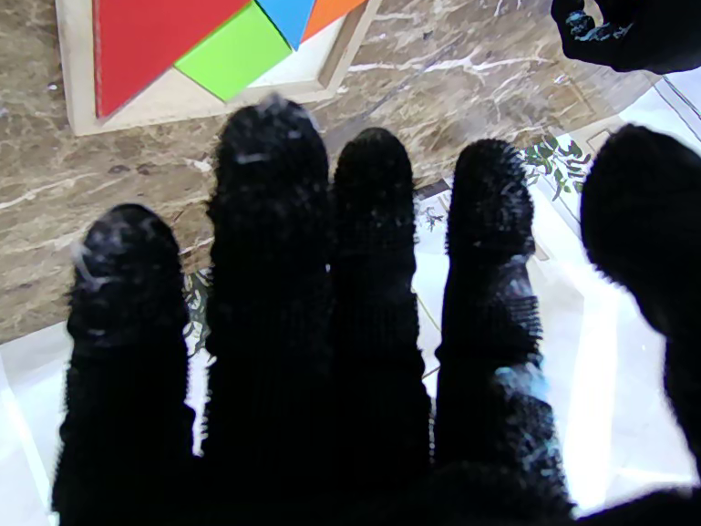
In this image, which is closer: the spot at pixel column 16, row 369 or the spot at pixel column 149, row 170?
spot at pixel column 149, row 170
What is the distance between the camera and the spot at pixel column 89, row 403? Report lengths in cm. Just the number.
9.1
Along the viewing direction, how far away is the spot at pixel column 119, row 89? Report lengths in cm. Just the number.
23.1
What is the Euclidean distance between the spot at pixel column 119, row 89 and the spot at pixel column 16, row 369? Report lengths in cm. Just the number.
32.3
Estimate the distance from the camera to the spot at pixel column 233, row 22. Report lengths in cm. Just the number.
22.8
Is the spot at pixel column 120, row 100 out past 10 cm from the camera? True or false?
true
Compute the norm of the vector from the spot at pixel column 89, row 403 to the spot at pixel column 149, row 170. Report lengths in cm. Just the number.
25.7
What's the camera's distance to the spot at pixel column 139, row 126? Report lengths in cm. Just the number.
26.1
